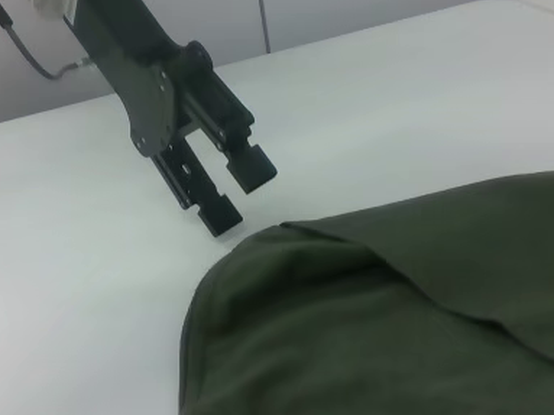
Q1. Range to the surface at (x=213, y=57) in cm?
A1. 84.1 cm

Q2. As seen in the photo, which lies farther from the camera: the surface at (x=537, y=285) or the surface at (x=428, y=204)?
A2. The surface at (x=428, y=204)

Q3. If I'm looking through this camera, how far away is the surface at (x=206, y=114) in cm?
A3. 42.4 cm

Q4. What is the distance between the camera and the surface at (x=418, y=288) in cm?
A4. 40.7 cm

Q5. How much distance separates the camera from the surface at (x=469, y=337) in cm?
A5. 37.1 cm

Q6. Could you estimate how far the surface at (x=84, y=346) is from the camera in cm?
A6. 42.0 cm

